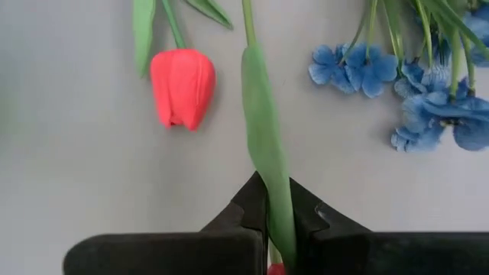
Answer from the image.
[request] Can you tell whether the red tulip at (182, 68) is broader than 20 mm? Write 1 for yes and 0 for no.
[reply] 1
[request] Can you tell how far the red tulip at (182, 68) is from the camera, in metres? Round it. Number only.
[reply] 0.13
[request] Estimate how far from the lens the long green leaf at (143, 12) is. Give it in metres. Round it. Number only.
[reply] 0.14
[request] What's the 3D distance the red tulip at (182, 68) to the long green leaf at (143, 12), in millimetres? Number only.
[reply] 44
